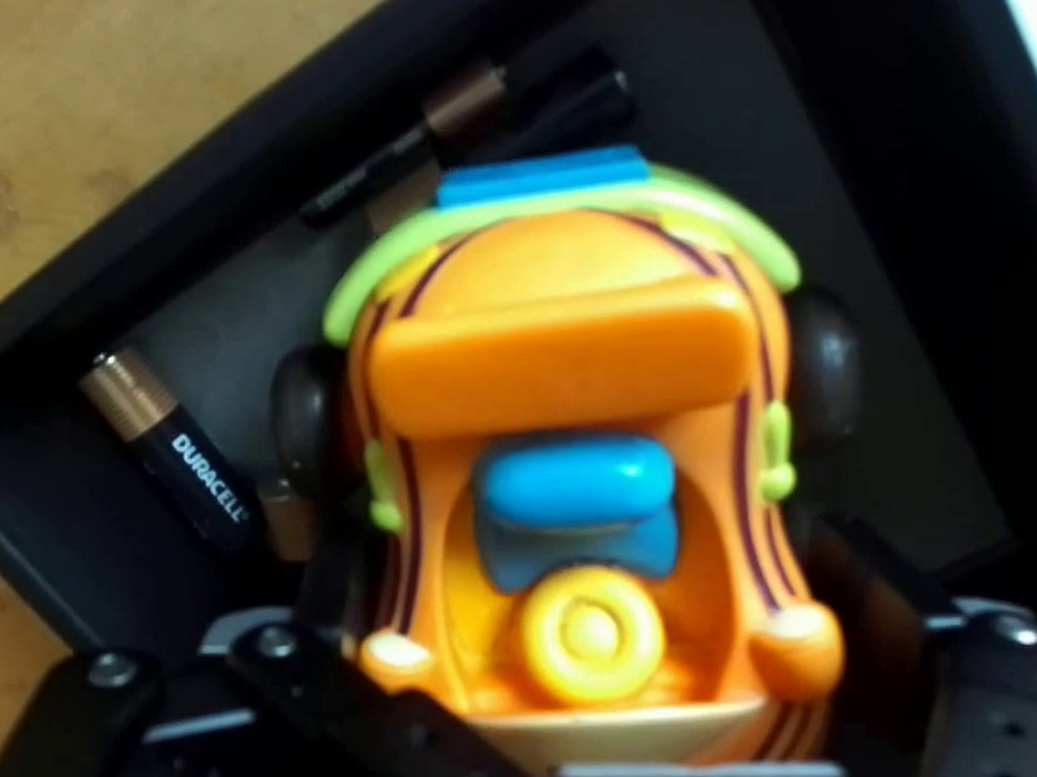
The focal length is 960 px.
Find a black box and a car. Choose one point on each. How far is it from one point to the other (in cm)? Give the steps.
Black box: at (832, 81), depth: about 15.5 cm
Car: at (555, 318), depth: about 11.7 cm
Offset in the image plane: about 6.7 cm
Depth offset = 15.5 - 11.7 = 3.8 cm
Total distance = sqrt(offset in the image plane^2 + depth offset^2) = sqrt(6.7^2 + 3.8^2) = 7.7 cm
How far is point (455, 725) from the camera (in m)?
0.095
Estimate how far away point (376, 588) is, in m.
0.148
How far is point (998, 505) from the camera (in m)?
0.196
